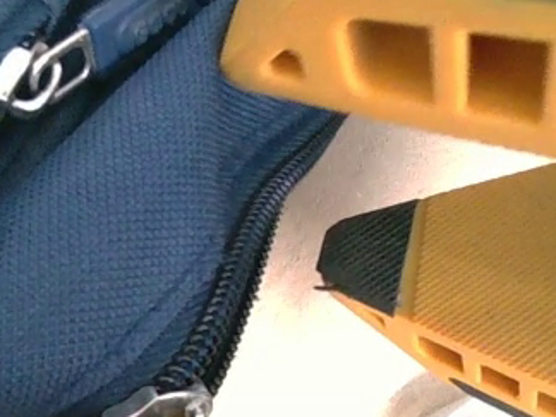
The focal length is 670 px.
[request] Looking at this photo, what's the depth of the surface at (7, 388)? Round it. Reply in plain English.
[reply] The surface at (7, 388) appears at a camera distance of 8 cm.
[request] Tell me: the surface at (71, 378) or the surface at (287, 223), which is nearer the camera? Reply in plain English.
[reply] Between the surface at (71, 378) and the surface at (287, 223), the one that comes first in depth is the surface at (71, 378).
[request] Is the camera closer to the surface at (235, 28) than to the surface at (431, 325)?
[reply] Yes
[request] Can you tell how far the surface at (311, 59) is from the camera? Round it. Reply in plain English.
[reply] The z-distance from the camera to the surface at (311, 59) is 7 cm.
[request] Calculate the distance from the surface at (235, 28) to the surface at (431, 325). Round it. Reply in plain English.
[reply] Measured in 3D, the distance from the surface at (235, 28) to the surface at (431, 325) is 7 cm.
